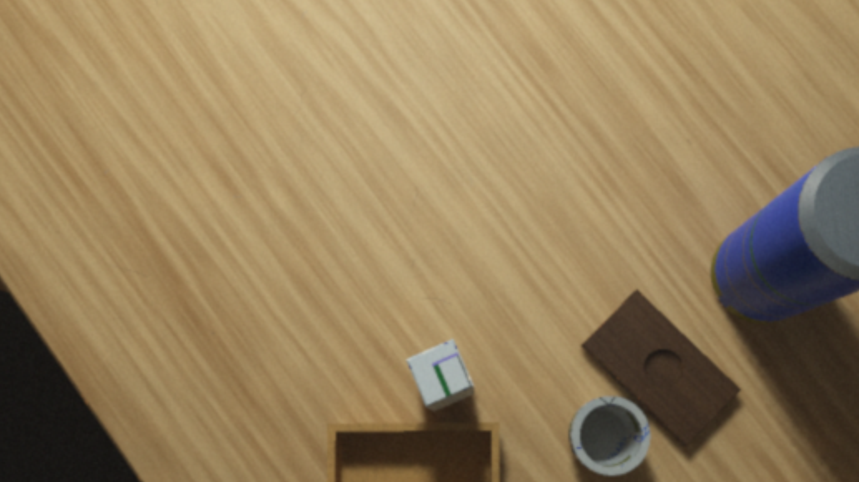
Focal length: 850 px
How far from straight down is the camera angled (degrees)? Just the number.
13
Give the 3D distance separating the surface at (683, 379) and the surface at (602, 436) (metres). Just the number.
0.051
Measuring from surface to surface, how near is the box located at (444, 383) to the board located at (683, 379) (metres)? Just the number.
0.061
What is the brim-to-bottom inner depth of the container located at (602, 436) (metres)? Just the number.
0.033
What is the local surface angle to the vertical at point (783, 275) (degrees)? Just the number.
0
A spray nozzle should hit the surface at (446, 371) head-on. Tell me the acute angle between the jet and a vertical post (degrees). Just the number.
0
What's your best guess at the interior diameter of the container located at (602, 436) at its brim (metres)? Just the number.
0.030
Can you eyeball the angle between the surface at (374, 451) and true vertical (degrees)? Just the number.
90
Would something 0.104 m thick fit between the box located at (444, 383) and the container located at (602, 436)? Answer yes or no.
No.
